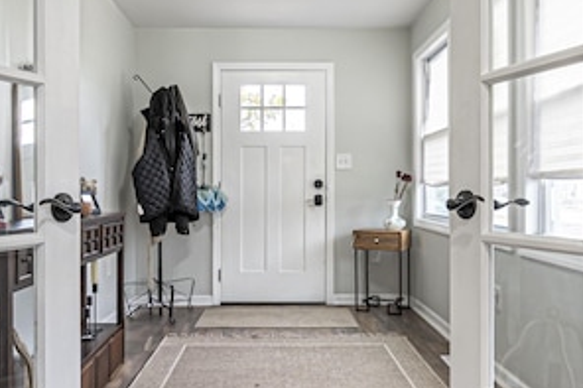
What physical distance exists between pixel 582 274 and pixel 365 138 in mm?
3993

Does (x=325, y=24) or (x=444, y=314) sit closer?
(x=444, y=314)

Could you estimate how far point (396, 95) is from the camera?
486cm

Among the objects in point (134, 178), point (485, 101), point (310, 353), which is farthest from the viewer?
point (134, 178)

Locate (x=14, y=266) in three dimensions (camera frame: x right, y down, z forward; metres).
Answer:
(-0.52, 0.14, 1.03)

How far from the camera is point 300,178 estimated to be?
4831 millimetres

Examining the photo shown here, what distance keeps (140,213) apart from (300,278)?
145 cm

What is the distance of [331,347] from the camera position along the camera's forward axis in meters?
3.49

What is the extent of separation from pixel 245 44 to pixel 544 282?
13.6 ft

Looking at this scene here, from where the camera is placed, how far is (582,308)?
0.92m

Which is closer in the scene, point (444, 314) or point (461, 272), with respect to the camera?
point (461, 272)

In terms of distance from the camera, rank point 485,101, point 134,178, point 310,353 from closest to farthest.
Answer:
point 485,101
point 310,353
point 134,178

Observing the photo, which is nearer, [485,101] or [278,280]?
[485,101]

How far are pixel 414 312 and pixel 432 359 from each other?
125cm

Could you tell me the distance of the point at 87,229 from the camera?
2.65 metres

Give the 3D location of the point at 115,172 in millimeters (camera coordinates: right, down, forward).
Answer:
(-1378, -168, 4293)

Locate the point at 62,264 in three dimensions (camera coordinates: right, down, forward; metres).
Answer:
(-0.46, 0.14, 1.10)

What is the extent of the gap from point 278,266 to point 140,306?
1195mm

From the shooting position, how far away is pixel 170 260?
478cm

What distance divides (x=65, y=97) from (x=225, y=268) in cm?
378

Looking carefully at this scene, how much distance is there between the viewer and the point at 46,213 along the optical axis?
1.05 meters

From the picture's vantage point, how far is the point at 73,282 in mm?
1142

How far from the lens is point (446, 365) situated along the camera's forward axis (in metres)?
3.13
